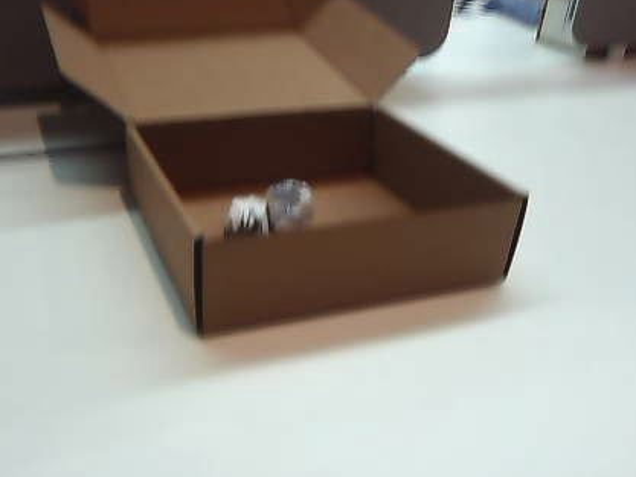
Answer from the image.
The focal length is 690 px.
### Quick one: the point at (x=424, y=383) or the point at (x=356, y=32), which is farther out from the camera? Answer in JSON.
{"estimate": "point at (x=356, y=32)"}

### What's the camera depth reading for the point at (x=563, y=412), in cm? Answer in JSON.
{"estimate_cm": 34.5}

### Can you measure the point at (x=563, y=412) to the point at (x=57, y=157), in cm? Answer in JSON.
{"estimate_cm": 43.7}

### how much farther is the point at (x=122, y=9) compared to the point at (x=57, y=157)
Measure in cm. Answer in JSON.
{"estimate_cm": 8.9}

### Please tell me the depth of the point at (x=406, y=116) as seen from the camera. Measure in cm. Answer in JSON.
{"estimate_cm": 73.4}

